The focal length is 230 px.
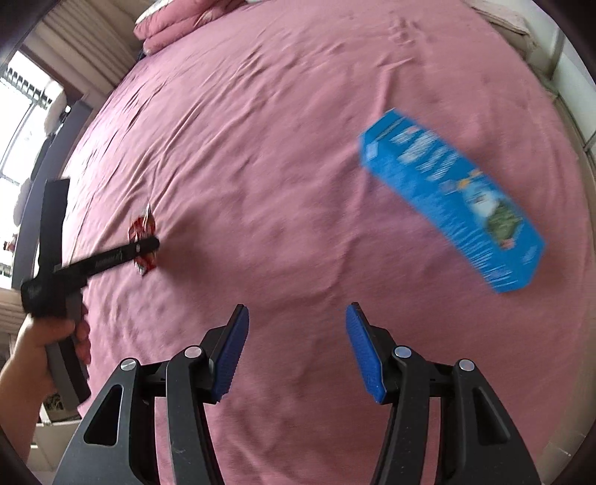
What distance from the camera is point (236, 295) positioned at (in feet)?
0.70

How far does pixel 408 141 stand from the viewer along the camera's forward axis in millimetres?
151

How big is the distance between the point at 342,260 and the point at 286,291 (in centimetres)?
5.6

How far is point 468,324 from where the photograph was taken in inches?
5.75

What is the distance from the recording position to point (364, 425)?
149 millimetres

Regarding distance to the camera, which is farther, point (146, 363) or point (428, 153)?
point (146, 363)

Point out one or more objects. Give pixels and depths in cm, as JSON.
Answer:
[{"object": "sheet", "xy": [278, 168], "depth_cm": 23.5}, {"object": "blue carton", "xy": [453, 200], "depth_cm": 13.3}]

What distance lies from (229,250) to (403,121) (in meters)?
0.21

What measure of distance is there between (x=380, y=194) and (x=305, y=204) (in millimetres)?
72

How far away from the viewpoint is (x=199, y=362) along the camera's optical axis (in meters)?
0.07

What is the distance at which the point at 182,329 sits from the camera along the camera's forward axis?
0.734 ft

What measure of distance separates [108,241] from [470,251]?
0.52 metres

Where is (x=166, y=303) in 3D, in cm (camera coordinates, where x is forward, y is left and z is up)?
(24.0, 15.6, -6.3)

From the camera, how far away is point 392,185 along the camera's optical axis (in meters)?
0.19

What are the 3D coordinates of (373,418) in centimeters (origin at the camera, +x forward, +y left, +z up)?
(14.9, -6.6, -14.3)

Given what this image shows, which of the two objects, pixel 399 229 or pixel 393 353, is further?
pixel 399 229

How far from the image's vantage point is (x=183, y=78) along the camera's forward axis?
409mm

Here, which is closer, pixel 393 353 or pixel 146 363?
pixel 393 353
